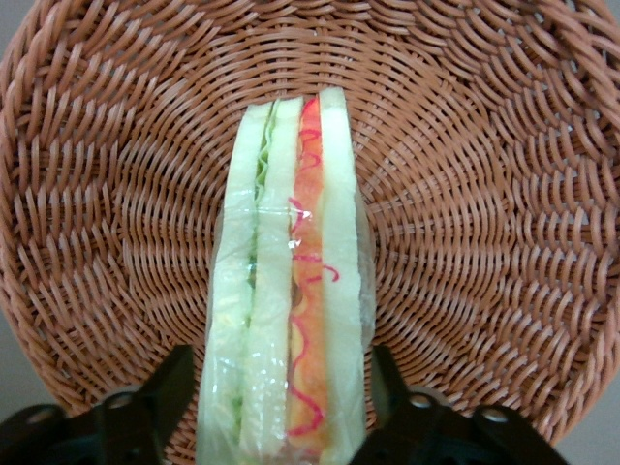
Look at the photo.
Which vertical edge of the frame is not the closest one to the basket at (484,194), left or right?
Answer:
left
Splitting the image down the middle and listing items per half, on which half's list, left or right, does the basket at (484,194) appear?
Answer:
right
